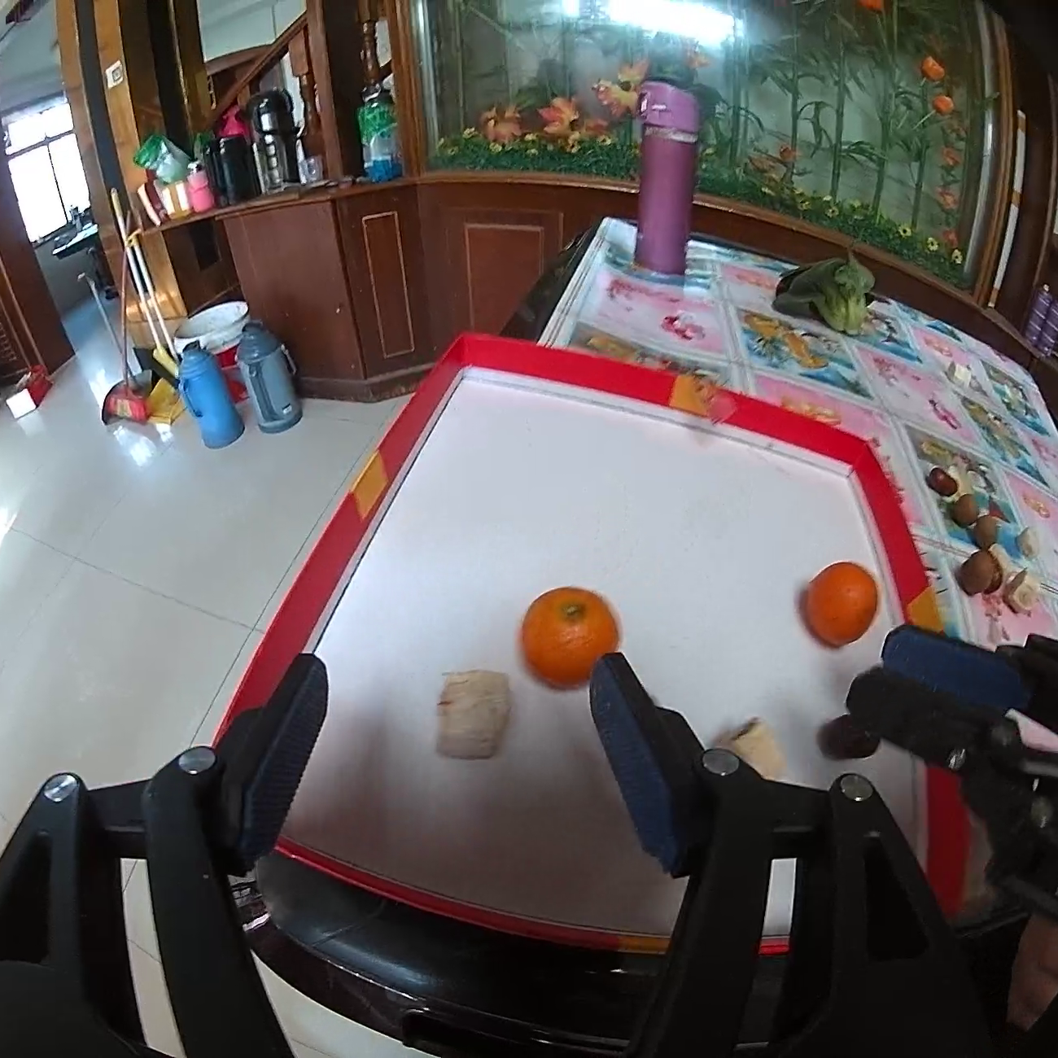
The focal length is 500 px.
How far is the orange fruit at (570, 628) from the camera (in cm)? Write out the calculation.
Physical size ~ 3.1 cm
Opposite edges: (532, 671), (600, 597)
Size in the image = sqrt((600 - 532)**2 + (671 - 597)**2) = 100 px
Depth = focal length * physical size / size in the image = 500 * 3.1 / 100 = 15.5 cm
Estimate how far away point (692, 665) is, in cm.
16.5
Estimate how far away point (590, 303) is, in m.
0.378
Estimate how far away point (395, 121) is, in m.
1.020
